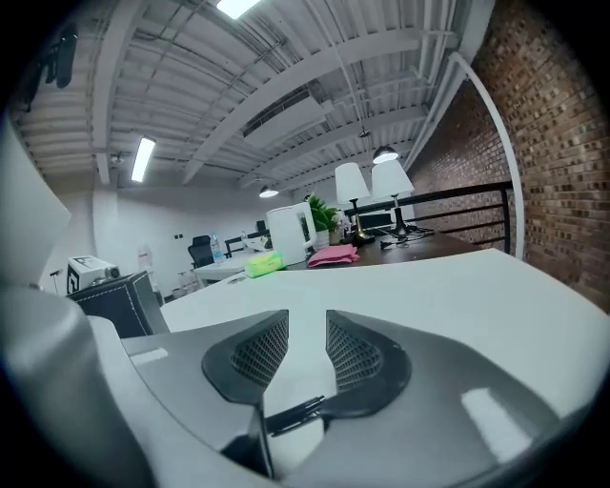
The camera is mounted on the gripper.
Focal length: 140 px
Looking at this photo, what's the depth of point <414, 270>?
The camera is 0.25 m from point <414, 270>.

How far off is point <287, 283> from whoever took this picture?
Close to 0.36 m.

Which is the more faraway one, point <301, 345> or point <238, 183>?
The more distant is point <238, 183>.

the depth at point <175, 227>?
About 2.61 m from the camera.

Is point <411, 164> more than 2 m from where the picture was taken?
Yes

